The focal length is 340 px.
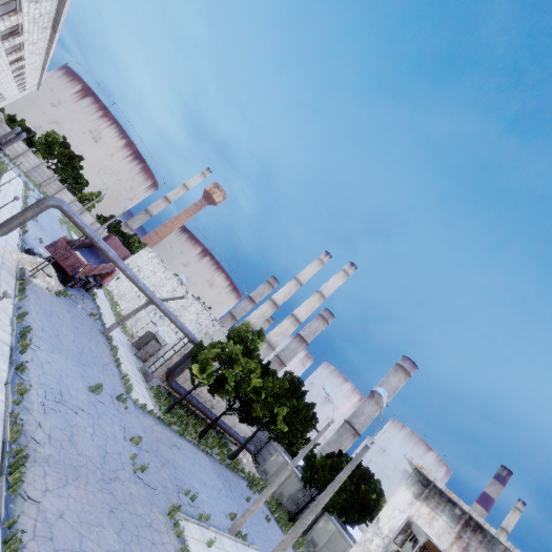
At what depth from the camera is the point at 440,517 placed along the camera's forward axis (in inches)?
578

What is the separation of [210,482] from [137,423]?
7396mm

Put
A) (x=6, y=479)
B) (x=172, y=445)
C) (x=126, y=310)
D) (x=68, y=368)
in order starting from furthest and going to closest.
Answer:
1. (x=126, y=310)
2. (x=172, y=445)
3. (x=68, y=368)
4. (x=6, y=479)

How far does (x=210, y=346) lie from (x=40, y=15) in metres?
22.1

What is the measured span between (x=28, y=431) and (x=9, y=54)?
20.7 meters

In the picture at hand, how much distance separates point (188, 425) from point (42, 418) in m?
16.1

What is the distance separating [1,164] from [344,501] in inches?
2483

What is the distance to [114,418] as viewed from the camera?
62.4 feet

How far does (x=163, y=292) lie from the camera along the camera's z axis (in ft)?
137

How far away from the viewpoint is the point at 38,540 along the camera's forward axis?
9.48 m

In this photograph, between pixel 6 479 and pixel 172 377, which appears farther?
pixel 172 377

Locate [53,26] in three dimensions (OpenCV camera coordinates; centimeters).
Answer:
(-1134, -1277, 1819)

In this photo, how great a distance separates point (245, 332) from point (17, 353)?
1658 cm

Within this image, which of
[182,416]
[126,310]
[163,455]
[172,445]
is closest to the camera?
[163,455]

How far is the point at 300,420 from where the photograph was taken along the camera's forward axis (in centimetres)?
3410

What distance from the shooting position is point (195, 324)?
3469cm

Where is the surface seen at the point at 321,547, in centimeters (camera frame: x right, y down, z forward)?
(443, 2601, 3183)

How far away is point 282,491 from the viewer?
3702 cm

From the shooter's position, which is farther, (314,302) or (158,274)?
(314,302)

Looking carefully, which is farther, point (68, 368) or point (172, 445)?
point (172, 445)

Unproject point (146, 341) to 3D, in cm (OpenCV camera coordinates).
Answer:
(-1322, 679, 3580)

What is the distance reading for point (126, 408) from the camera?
2121cm

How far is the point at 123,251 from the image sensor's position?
118ft
